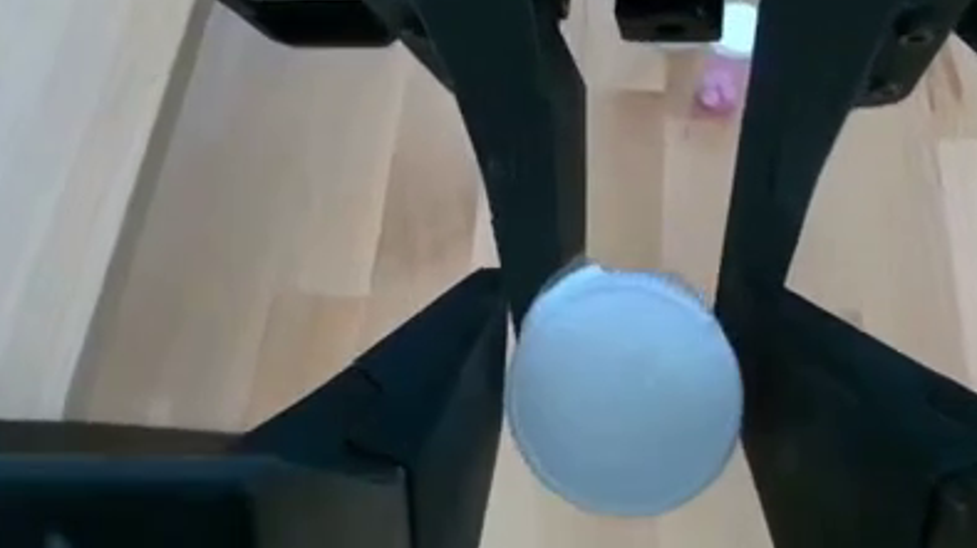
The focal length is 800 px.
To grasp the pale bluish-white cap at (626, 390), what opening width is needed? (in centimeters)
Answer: Somewhere near 2.5 cm.
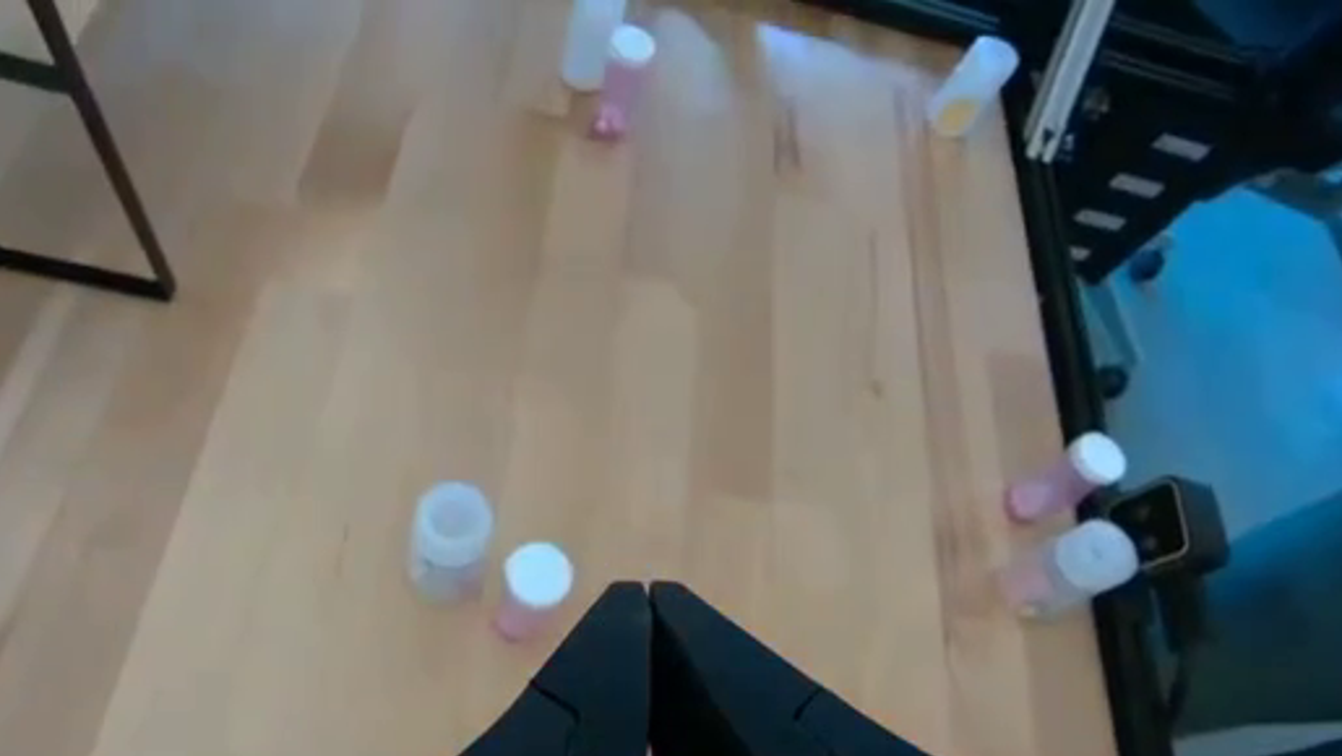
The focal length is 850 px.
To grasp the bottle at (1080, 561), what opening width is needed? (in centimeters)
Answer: Somewhere near 3.4 cm.
